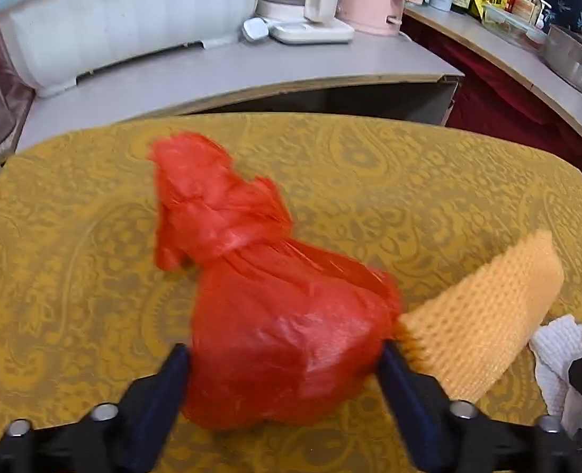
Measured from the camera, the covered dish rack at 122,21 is 31.0 centimeters away.
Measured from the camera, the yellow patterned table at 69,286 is 16.3 centimeters away.
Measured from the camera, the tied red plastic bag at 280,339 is 9.5 centimeters away.
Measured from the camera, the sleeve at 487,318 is 11.8 centimeters away.
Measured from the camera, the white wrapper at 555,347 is 13.8 centimeters away.
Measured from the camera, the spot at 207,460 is 11.6 centimeters away.
